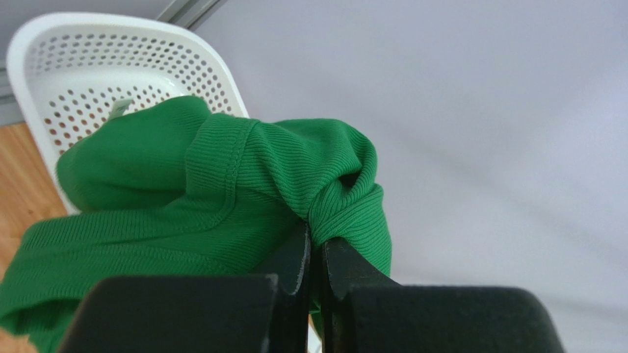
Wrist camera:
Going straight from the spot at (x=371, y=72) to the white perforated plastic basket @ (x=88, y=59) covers 31.7 centimeters.
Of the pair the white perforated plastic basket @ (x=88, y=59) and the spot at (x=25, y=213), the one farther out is the white perforated plastic basket @ (x=88, y=59).
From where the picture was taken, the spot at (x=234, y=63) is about 44.6 centimeters away.
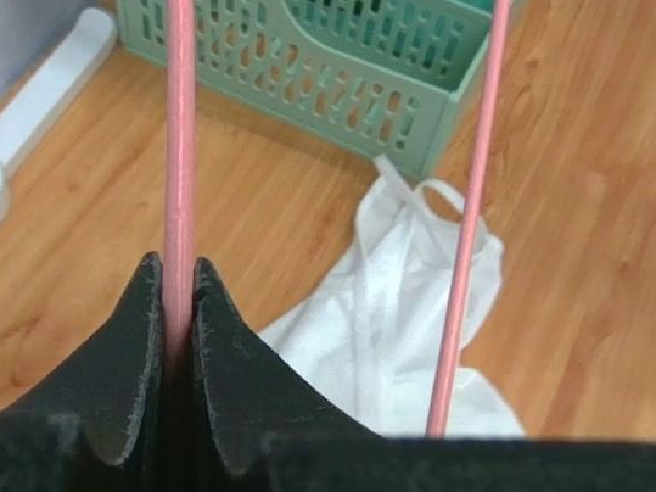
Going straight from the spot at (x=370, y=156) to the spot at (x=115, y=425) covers 50.5 centimeters.
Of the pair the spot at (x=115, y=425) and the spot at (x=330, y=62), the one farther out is the spot at (x=330, y=62).
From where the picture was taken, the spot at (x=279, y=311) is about 50.4 centimeters away.
